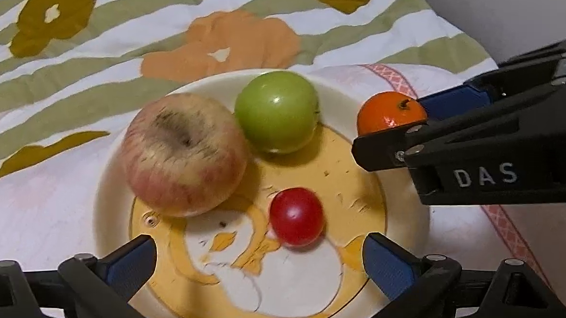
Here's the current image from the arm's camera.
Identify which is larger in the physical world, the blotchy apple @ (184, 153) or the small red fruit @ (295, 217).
the blotchy apple
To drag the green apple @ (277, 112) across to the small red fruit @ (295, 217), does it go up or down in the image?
down
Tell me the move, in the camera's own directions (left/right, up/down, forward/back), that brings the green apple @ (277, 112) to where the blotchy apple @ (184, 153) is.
left: 4.9 cm; down: 2.6 cm; back: 3.5 cm
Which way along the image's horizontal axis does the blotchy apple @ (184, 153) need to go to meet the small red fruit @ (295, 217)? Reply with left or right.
right
